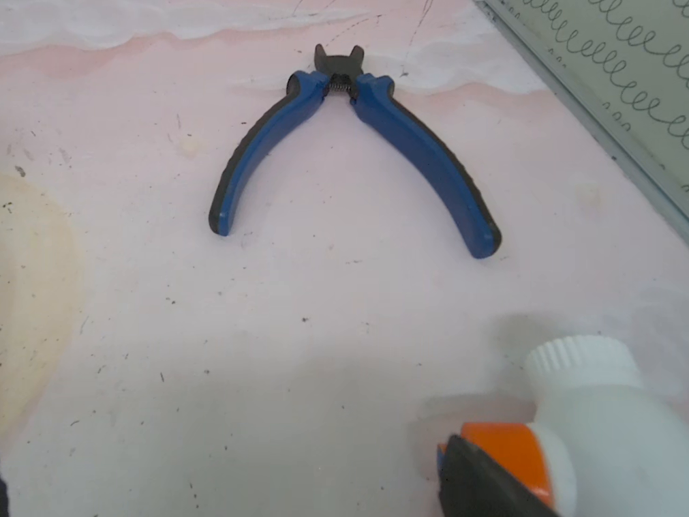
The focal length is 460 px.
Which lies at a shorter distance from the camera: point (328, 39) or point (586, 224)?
point (586, 224)
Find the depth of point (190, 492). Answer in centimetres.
14.9
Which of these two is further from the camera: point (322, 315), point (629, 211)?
point (629, 211)
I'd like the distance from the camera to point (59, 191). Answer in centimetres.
19.9
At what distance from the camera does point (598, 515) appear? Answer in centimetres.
14.6
